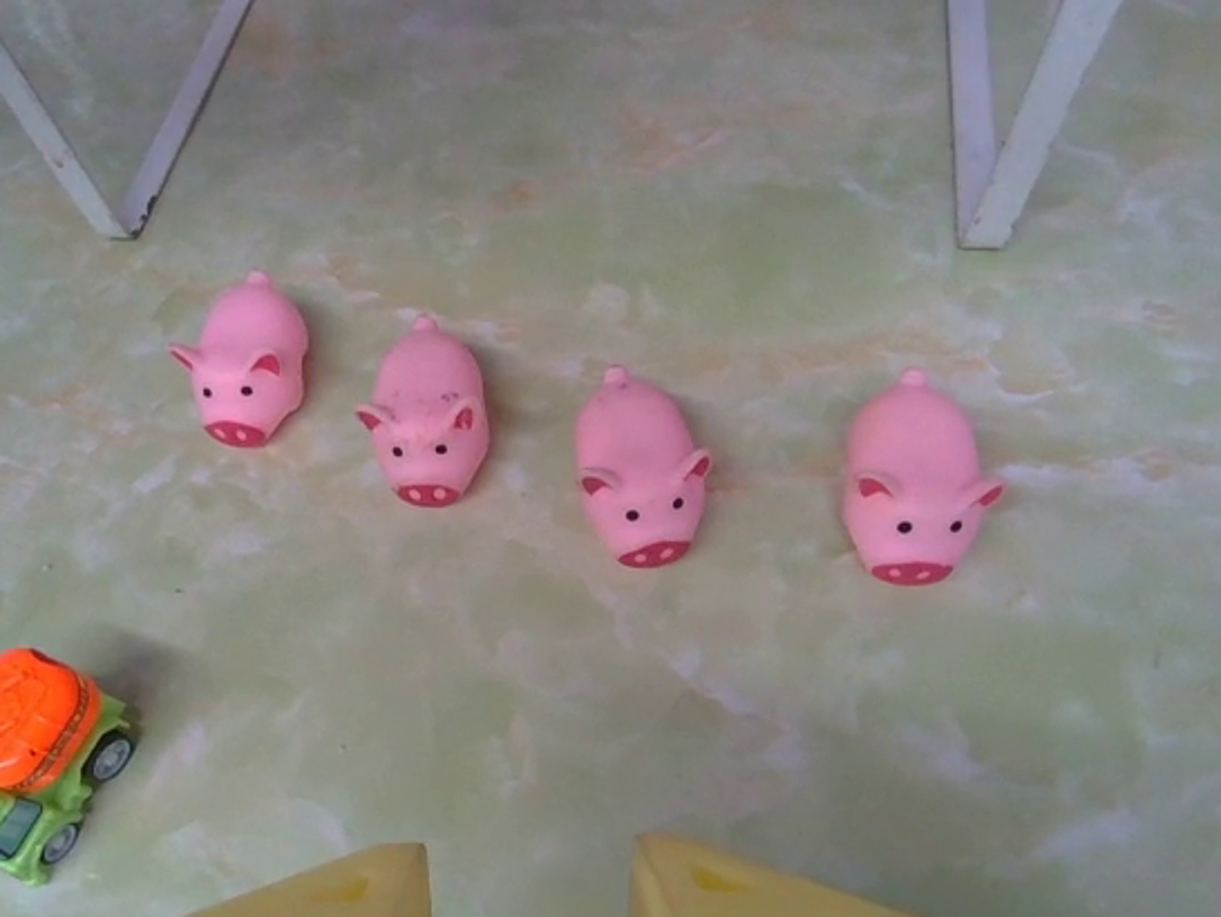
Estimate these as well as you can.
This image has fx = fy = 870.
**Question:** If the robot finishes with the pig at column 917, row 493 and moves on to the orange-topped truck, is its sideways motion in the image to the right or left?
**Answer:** Left.

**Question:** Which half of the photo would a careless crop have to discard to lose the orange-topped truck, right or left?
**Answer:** Left.

